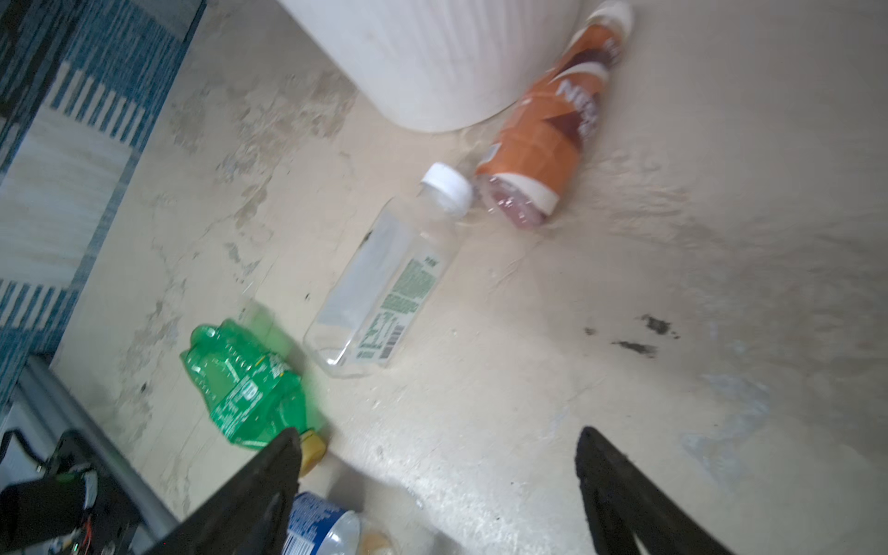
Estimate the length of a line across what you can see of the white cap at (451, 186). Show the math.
Actual span ~ 3.9 cm
Opposite edges: (430, 167), (471, 205)
Apparent span = sqrt((471 - 430)**2 + (205 - 167)**2) = 56 px
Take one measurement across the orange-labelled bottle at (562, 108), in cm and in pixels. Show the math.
Actual span ~ 4.9 cm
Opposite edges: (530, 88), (595, 129)
Apparent span = sqrt((595 - 530)**2 + (129 - 88)**2) = 77 px
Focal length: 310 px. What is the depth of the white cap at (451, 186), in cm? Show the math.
Distance = focal length * actual span / apparent span = 310 * 3.9 / 56 = 21.6 cm
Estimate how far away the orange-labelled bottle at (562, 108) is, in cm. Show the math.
Distance = focal length * actual span / apparent span = 310 * 4.9 / 77 = 19.7 cm
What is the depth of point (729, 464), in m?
0.170
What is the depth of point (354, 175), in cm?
32.3
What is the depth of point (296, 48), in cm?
41.1
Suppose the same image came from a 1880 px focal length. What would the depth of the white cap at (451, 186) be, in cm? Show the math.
Distance = focal length * actual span / apparent span = 1880 * 3.9 / 56 = 130.9 cm
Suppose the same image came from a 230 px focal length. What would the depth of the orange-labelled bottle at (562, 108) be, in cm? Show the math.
Distance = focal length * actual span / apparent span = 230 * 4.9 / 77 = 14.6 cm
